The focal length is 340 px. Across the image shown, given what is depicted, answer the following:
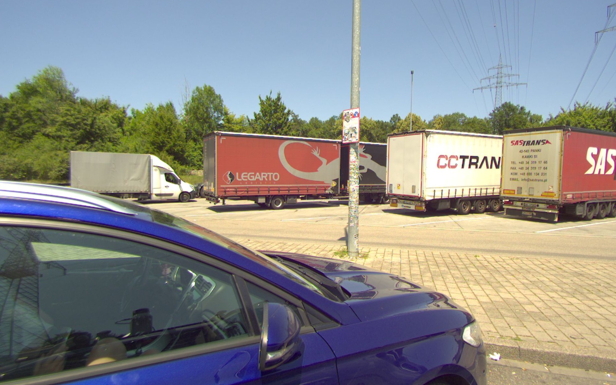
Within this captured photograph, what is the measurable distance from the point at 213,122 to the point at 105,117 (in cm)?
1225

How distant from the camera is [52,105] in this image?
41.6 meters

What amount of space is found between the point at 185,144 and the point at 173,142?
74.3 inches

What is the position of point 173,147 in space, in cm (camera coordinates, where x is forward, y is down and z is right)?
(3669, -473, -1458)

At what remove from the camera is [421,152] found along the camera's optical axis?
1582 cm

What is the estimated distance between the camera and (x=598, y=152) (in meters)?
16.0

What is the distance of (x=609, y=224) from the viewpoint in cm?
1355

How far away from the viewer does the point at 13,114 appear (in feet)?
127

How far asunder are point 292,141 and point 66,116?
99.8ft

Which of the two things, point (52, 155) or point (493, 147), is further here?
point (52, 155)

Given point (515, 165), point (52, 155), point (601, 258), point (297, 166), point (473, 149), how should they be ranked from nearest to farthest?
point (601, 258) < point (515, 165) < point (473, 149) < point (297, 166) < point (52, 155)

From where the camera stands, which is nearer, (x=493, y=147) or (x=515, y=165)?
(x=515, y=165)

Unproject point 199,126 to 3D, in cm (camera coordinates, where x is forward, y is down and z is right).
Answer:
(4006, -752, -1280)

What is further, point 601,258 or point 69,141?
point 69,141

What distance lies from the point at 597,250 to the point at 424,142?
858 centimetres

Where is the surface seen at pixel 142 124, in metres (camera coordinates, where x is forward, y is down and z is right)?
(40.59, -7.82, -19.74)

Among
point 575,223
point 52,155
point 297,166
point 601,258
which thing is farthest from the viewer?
point 52,155

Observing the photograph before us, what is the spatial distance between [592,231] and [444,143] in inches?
263

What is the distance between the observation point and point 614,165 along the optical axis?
55.5ft

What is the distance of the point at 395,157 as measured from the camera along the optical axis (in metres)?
17.3

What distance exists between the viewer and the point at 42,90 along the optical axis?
39381 millimetres

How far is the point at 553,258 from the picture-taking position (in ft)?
20.9

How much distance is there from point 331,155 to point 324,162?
63cm
